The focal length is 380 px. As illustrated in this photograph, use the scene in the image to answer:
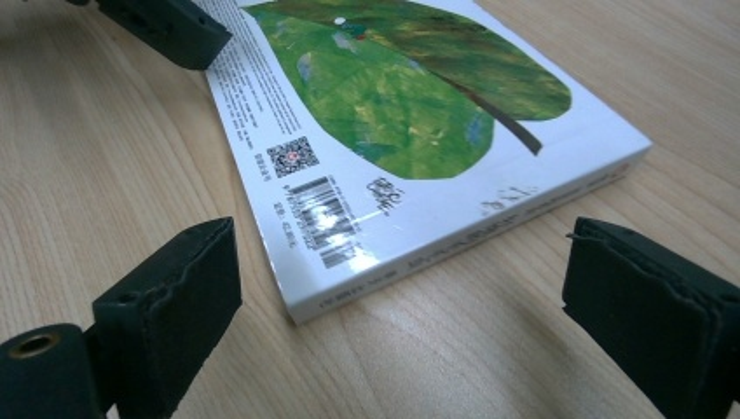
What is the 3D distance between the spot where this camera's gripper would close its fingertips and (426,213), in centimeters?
1.0

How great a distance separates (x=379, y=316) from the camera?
0.11m

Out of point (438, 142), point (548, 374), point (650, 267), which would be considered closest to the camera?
point (650, 267)

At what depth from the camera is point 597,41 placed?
0.598 feet

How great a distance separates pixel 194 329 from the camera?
0.233 ft

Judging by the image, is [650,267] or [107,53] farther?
[107,53]

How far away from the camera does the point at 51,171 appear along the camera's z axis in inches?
5.81

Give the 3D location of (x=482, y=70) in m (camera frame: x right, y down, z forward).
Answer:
(0.045, -0.055, 0.150)

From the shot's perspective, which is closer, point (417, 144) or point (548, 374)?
point (548, 374)

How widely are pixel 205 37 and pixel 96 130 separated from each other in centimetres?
6.3

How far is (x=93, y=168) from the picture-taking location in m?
0.15

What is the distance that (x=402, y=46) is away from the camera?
0.16 metres

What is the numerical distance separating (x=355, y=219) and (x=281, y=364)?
4.6cm

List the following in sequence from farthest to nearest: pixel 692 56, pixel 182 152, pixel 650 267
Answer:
pixel 692 56 > pixel 182 152 > pixel 650 267

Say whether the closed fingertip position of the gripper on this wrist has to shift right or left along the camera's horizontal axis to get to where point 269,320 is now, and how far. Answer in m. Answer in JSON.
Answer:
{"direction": "left", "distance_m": 0.038}

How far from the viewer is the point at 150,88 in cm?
17.3

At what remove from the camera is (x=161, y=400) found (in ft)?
0.20

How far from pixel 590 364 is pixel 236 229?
0.380 feet

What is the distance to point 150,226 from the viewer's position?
13.2cm

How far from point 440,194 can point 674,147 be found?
102 millimetres

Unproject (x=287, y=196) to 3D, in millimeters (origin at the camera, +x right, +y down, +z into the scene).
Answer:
(-26, -4, 122)

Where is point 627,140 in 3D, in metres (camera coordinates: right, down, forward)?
(0.087, -0.023, 0.127)

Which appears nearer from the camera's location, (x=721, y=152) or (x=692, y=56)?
(x=721, y=152)

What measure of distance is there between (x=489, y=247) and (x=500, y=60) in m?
0.08

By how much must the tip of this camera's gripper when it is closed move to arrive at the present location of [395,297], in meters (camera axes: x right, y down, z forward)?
(-0.001, 0.020, 0.003)

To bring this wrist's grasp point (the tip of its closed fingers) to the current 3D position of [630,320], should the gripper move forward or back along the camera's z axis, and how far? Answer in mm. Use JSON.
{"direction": "back", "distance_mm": 42}
